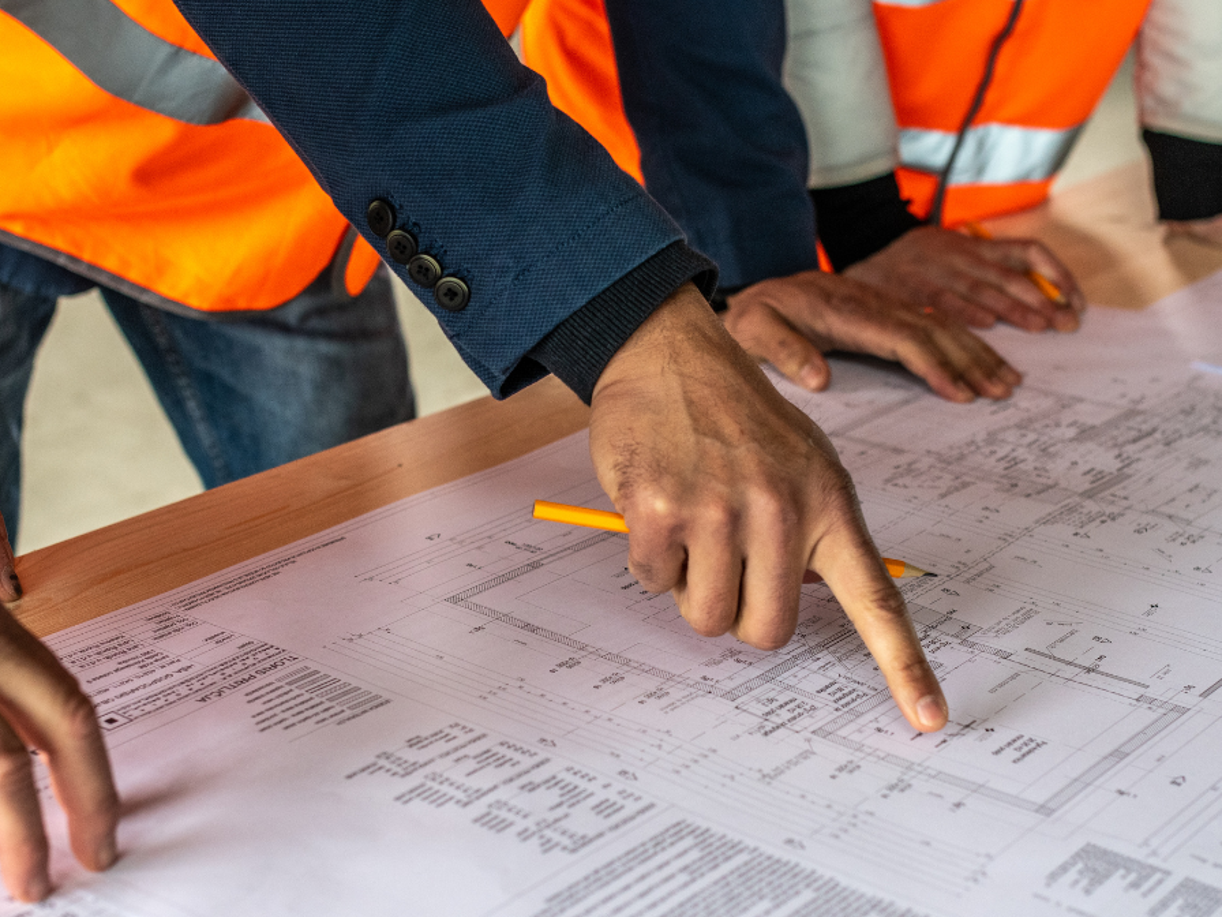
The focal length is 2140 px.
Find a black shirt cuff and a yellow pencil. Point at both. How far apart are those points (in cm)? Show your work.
Black shirt cuff: at (614, 318), depth ≈ 85.6 cm
Yellow pencil: at (619, 527), depth ≈ 90.3 cm
Difference in the image plane ≈ 7.9 cm
Depth difference = 90.3 − 85.6 = 4.7 cm
Distance = √(difference in the image plane² + depth difference²) = √(7.9² + 4.7²) = 9.2 cm
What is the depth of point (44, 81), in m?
1.03
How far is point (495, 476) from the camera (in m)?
1.00
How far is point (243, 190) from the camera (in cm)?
113.5
